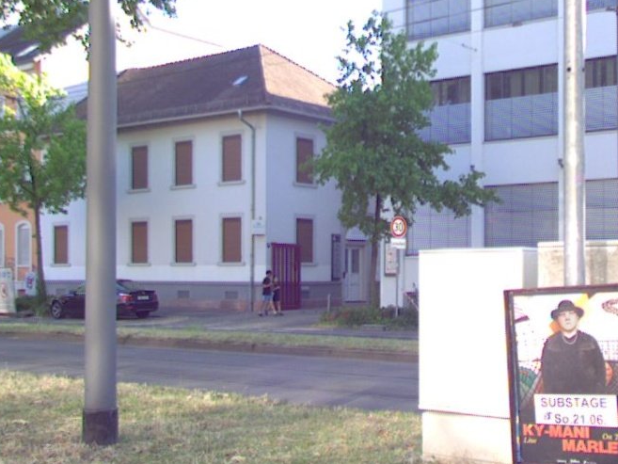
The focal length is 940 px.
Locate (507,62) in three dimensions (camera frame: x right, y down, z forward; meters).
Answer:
(6.57, -5.43, 30.61)

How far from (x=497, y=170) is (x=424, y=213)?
320 cm

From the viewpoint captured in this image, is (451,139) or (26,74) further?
(26,74)

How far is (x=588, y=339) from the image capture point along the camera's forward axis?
4.38 metres

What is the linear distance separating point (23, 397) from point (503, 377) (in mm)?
5906

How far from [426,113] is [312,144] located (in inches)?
435

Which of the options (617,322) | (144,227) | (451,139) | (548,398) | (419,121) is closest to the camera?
(617,322)

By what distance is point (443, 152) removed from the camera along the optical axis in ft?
89.8

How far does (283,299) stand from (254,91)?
8.46 m

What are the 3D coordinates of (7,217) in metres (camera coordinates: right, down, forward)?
(-15.05, -0.68, 48.38)

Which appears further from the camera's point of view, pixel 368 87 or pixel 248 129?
pixel 248 129

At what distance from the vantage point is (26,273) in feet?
155

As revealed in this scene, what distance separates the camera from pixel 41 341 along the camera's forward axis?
929 inches

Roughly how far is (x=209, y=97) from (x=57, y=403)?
32348mm

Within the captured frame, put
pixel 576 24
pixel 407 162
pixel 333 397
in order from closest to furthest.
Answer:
pixel 576 24
pixel 333 397
pixel 407 162

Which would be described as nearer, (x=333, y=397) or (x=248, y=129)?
(x=333, y=397)

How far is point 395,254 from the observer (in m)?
33.0

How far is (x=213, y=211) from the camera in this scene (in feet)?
128

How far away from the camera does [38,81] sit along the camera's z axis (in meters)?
47.1

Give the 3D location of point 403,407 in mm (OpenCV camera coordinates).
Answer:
(1128, 2024, 11073)

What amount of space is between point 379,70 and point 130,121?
17098 mm

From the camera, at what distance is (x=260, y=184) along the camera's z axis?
123ft

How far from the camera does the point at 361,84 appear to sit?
2644 cm
